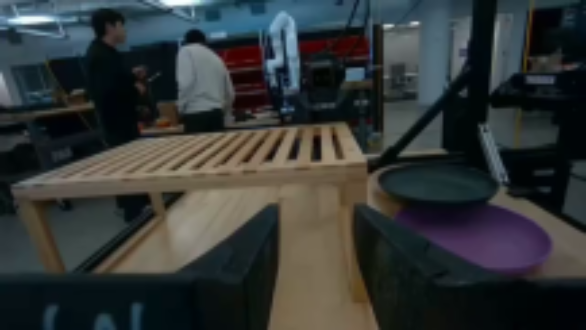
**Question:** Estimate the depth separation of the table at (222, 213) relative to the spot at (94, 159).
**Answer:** Roughly 7.3 inches farther from the camera.

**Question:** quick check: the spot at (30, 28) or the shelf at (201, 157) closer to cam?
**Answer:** That would be the shelf at (201, 157).

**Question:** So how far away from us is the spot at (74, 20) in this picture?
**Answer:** I'd estimate 177.0 inches.

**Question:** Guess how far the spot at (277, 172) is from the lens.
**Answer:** 12.1 inches.

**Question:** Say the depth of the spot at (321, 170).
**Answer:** 11.9 inches or so.

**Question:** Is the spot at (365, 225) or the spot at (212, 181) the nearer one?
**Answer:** The nearer one is the spot at (365, 225).

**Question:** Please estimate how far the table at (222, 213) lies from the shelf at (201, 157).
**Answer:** About 10.4 inches apart.

